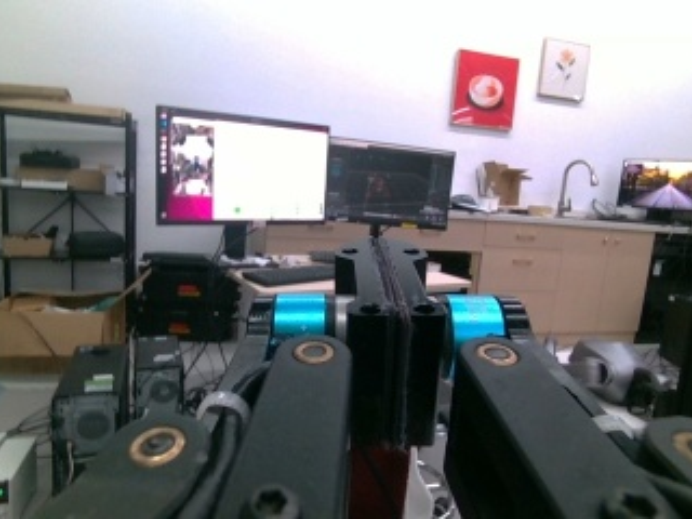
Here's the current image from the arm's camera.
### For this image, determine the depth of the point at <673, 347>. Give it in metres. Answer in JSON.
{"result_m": 2.884}

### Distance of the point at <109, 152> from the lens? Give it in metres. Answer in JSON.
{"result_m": 2.715}

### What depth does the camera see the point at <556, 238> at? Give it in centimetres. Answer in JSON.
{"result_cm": 296.4}

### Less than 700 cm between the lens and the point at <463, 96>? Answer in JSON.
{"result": true}

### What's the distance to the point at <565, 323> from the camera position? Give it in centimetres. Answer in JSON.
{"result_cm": 309.7}

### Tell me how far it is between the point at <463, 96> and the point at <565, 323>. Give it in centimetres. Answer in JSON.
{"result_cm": 165.2}

